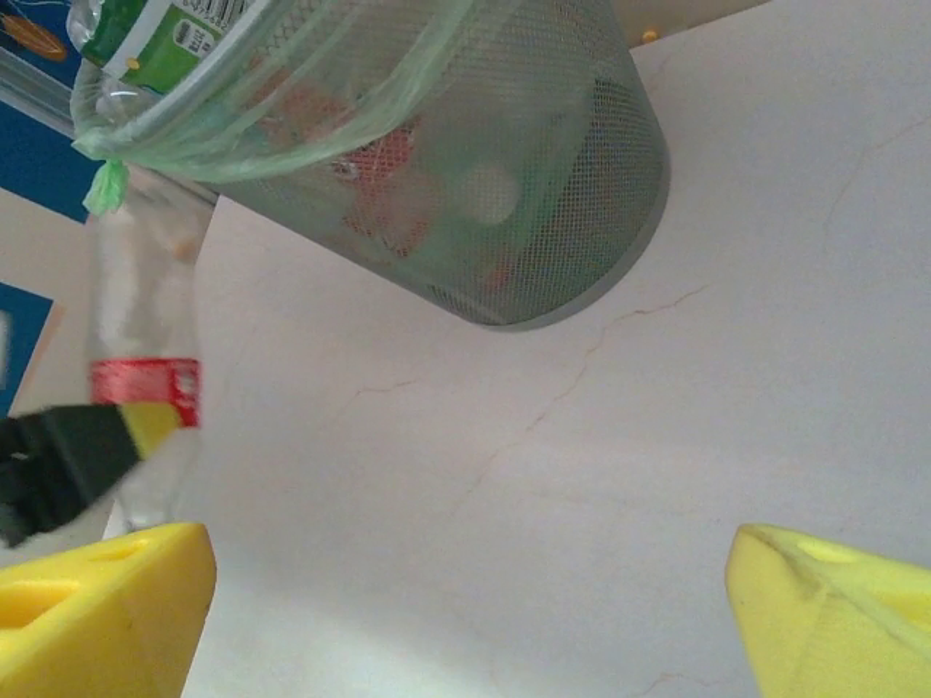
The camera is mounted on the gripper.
<question>Which side would I find the bin seen at (582, 218) on relative to my fingers, left or right?
A. left
B. right</question>
<answer>B</answer>
<question>how far forward must the claw go to be level with the bin seen at (582, 218)
A. 25 cm
B. 51 cm</question>
<answer>A</answer>
